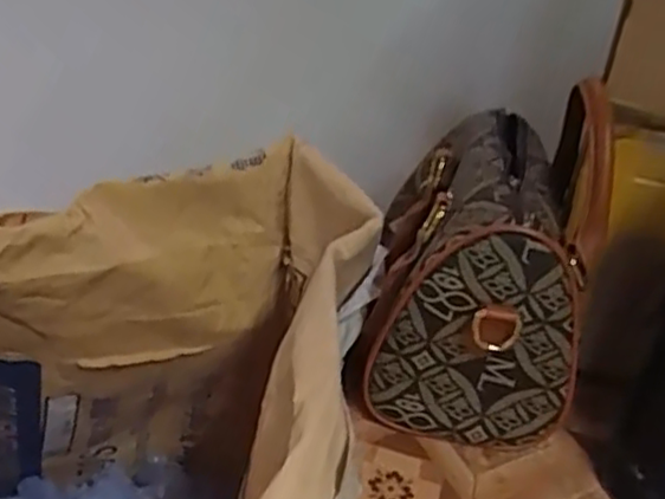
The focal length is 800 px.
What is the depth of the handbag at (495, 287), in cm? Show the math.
Endpoints: (584, 80), (507, 450)
Actual size ~ 26.8 cm
Size in pixels = sqrt((584 - 507)**2 + (450 - 80)**2) = 378 px
Distance from the camera = focal length * actual size / size in pixels = 800 * 26.8 / 378 = 56.7 cm
